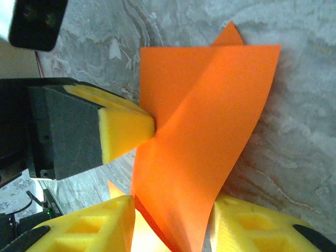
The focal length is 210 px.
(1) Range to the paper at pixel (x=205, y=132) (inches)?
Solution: 4.3 inches.
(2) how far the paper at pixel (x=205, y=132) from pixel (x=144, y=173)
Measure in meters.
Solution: 0.070 meters.
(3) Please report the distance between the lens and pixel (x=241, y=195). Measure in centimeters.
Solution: 10.2 centimeters.
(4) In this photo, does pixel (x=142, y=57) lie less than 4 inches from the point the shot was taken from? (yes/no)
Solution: No.
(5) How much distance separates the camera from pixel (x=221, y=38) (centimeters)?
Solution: 9.9 centimeters.
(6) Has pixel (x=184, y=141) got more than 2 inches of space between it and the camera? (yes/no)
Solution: Yes.
